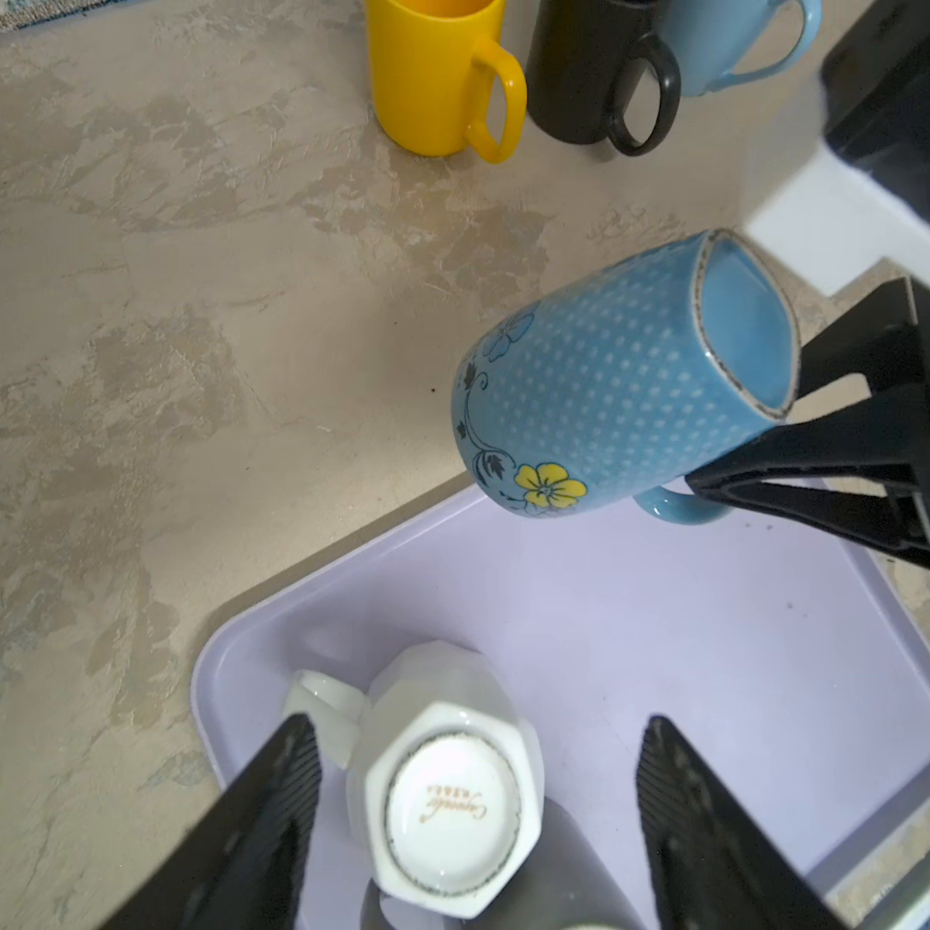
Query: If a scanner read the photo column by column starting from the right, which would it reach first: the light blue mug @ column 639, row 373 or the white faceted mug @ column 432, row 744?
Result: The light blue mug.
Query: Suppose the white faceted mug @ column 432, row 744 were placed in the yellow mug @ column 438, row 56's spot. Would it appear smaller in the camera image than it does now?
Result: Yes.
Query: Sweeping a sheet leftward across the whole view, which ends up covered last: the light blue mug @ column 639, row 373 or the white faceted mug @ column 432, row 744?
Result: The white faceted mug.
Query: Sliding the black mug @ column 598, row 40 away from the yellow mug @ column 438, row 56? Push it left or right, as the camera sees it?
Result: Right.
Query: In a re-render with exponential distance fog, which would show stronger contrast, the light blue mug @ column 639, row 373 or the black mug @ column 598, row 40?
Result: The light blue mug.
